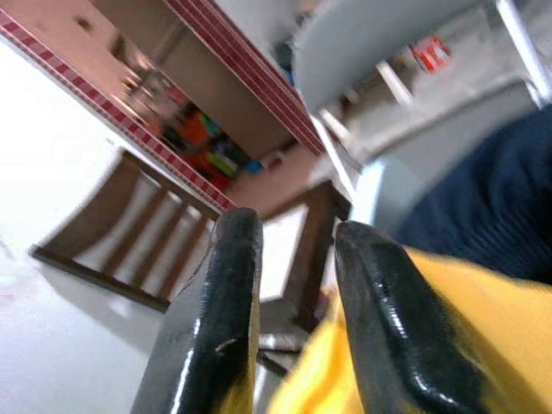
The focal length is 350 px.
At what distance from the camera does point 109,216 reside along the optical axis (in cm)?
95.8

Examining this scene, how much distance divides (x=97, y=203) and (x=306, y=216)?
567 mm

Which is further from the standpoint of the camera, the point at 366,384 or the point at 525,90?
the point at 525,90

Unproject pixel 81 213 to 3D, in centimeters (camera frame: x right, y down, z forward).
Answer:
(-51.6, 1.7, 91.3)

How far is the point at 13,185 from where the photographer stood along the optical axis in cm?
85.1

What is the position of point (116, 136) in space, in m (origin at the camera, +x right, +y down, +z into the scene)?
(-0.497, -0.216, 1.072)

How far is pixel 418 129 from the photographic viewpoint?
83.7 cm

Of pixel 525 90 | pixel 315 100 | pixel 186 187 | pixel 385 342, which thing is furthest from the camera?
pixel 186 187

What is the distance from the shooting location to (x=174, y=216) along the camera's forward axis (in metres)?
1.101

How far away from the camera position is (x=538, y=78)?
1.945 ft

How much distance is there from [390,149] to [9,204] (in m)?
0.930

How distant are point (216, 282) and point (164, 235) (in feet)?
3.433

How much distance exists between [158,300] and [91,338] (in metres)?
0.176

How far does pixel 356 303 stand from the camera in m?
0.077

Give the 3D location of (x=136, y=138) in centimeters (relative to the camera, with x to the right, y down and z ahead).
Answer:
(-46.2, -22.3, 113.6)

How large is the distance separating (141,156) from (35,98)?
308mm

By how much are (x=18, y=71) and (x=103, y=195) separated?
40.5 cm

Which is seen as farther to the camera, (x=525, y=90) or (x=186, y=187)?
(x=186, y=187)

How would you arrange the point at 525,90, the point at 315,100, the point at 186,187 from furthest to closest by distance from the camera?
1. the point at 186,187
2. the point at 315,100
3. the point at 525,90

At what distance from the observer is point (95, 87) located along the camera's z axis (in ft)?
3.553

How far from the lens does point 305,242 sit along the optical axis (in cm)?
83.7

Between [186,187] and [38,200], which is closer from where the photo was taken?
[38,200]

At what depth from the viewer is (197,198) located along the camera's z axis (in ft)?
3.828
